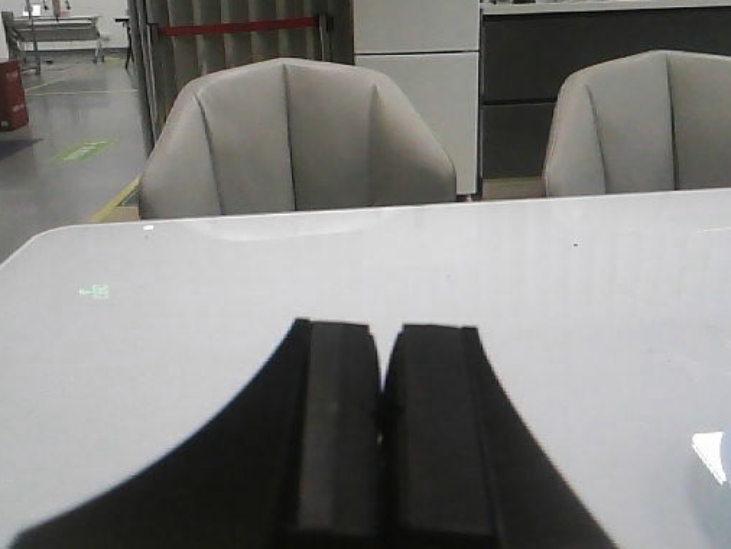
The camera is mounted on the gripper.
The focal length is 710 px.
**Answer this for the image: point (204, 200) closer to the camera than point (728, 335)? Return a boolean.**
false

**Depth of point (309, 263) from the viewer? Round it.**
76 cm

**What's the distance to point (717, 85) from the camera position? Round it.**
109 cm

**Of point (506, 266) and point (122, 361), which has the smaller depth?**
point (122, 361)

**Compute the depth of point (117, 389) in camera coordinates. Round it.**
54 cm

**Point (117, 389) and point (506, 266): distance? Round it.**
39 cm

